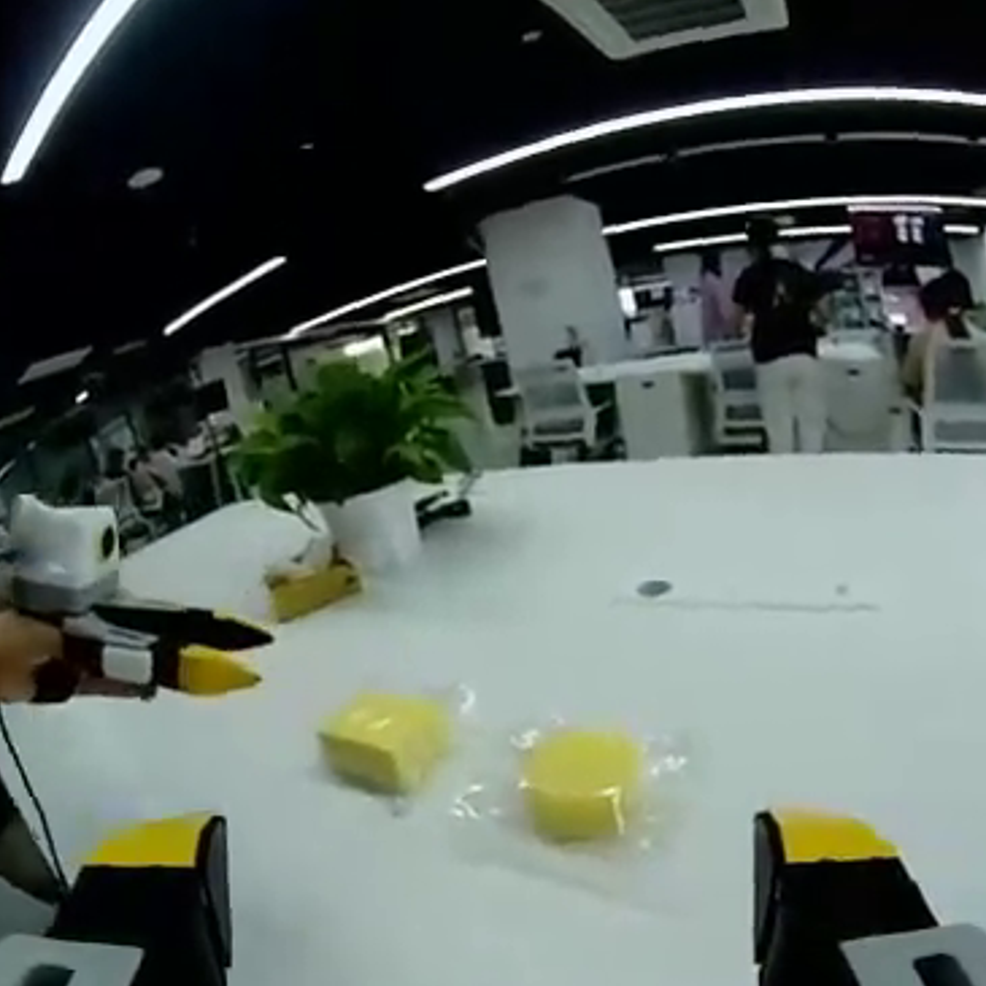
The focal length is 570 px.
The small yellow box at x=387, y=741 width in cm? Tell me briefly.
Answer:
About 10.4 cm across.
